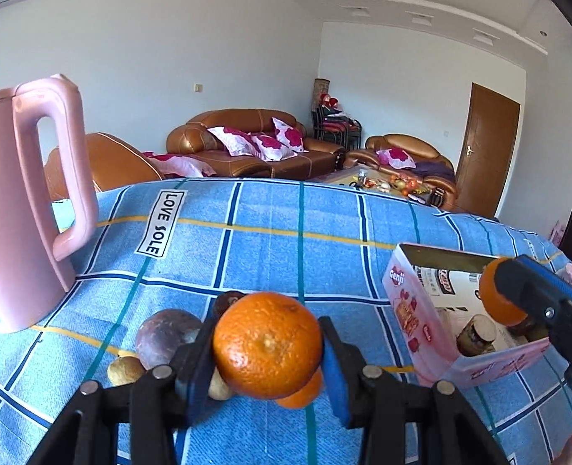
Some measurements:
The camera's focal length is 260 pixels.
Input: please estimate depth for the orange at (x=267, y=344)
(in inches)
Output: about 3.3 in
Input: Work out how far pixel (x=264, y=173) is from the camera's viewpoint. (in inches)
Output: about 81.0 in
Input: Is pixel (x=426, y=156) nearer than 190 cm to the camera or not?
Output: no
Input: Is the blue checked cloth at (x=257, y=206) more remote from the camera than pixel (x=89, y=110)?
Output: no
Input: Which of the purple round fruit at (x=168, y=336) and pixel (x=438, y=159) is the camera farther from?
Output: pixel (x=438, y=159)
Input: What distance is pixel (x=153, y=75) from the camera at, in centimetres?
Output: about 176.2 cm
